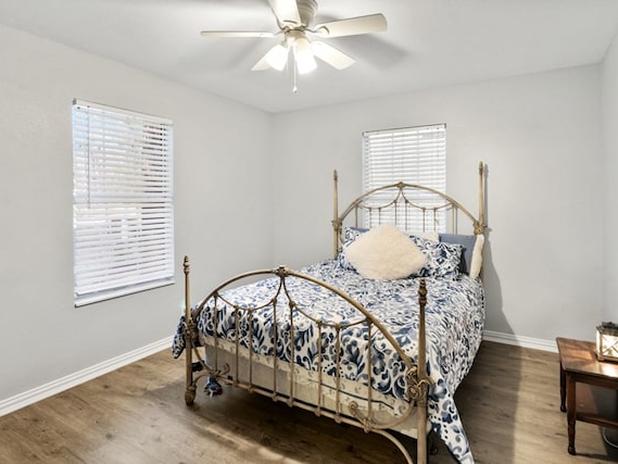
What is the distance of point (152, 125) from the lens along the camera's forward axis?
336 centimetres

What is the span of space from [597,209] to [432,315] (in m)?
2.09

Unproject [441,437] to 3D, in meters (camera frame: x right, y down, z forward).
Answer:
(0.57, 0.88, 1.62)

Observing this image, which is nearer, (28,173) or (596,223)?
(28,173)

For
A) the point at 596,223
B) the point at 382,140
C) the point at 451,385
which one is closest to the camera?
the point at 451,385

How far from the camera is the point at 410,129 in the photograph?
3912 mm

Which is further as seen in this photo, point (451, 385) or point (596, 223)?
point (596, 223)

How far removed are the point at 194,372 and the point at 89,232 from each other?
4.43ft

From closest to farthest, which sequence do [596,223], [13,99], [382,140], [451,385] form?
[451,385] → [13,99] → [596,223] → [382,140]

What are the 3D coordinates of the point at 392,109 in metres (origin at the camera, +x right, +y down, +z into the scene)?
(0.88, -1.30, 3.99)

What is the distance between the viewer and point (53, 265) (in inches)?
106

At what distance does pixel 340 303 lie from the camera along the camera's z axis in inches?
90.7

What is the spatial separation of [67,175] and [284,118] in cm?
266

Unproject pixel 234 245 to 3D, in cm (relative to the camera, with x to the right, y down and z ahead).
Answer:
(-85, 15, 426)

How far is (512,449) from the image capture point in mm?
2030

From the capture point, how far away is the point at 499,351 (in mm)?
3370

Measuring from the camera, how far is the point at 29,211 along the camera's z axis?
255 centimetres

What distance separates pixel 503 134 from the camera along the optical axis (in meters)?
3.48

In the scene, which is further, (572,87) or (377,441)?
(572,87)

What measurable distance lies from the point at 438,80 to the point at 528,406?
9.09 feet

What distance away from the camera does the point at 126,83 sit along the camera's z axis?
10.2 ft

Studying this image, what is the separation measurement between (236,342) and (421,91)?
303cm

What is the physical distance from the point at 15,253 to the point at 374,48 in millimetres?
2859
